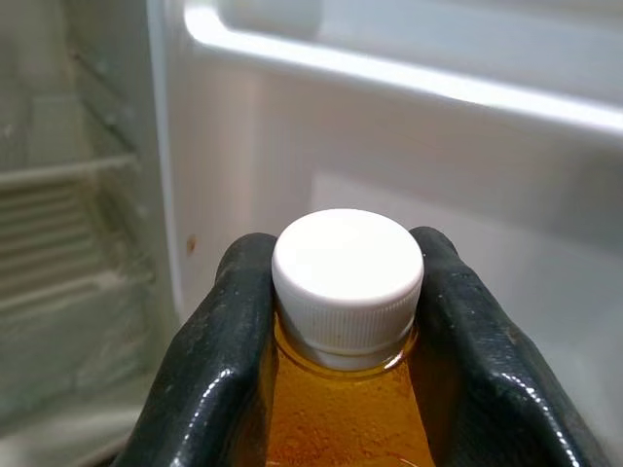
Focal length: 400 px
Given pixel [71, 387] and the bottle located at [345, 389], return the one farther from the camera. pixel [71, 387]
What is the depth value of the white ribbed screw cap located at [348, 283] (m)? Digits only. 0.066
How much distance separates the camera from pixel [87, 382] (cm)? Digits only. 59.1
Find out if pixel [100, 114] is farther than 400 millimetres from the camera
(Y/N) Y
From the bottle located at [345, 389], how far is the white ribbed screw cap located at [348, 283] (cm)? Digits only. 2.4
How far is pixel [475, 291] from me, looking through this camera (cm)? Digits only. 6.8
